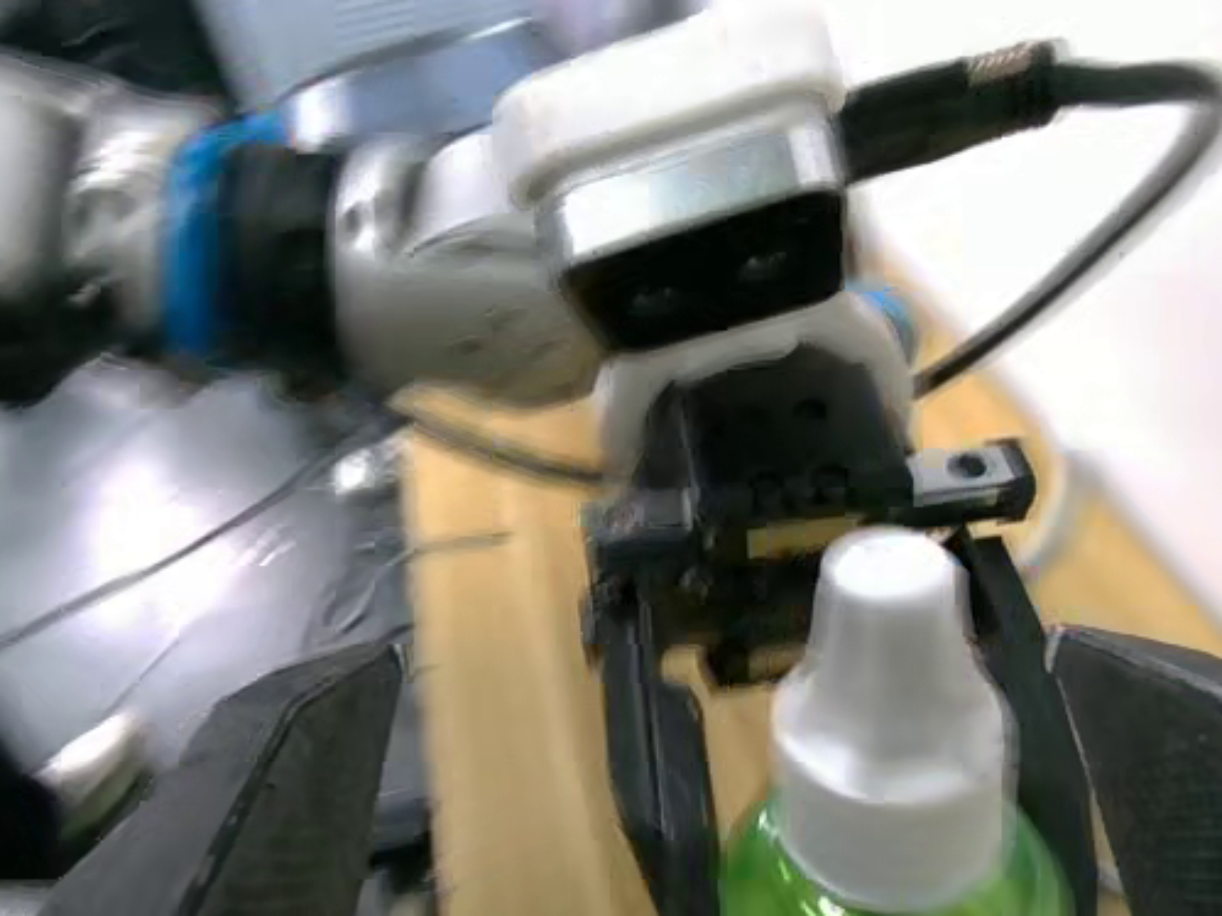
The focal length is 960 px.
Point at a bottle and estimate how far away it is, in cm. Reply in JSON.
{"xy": [890, 890], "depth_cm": 11.0}
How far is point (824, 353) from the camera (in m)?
0.17
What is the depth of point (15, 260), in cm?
19.9
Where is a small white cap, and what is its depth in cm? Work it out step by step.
Position in the image: (890, 718)
Edges: (772, 721), (1007, 721)
Size in the image = 1007 − 772 = 235 px
Physical size ≈ 2.6 cm
Depth = focal length × physical size ÷ size in the image = 960 × 2.6 ÷ 235 = 10.6 cm
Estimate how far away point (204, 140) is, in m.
0.21
